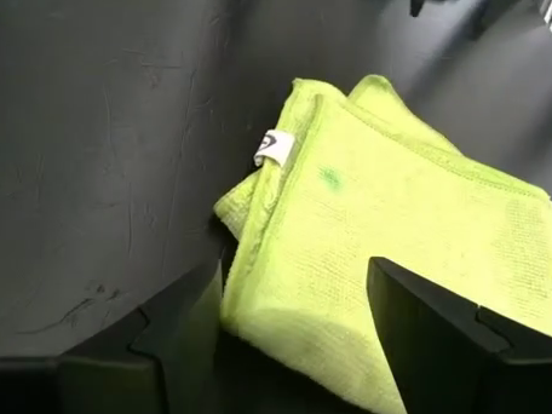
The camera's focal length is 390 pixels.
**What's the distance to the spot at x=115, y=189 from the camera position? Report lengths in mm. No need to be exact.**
144 mm

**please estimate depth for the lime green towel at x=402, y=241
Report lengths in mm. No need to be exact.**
171 mm

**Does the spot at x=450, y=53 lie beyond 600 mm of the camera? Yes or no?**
no

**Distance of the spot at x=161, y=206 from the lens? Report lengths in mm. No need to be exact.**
148 mm

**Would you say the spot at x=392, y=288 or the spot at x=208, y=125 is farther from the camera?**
the spot at x=208, y=125

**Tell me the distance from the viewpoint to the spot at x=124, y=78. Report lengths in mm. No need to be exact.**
172 mm

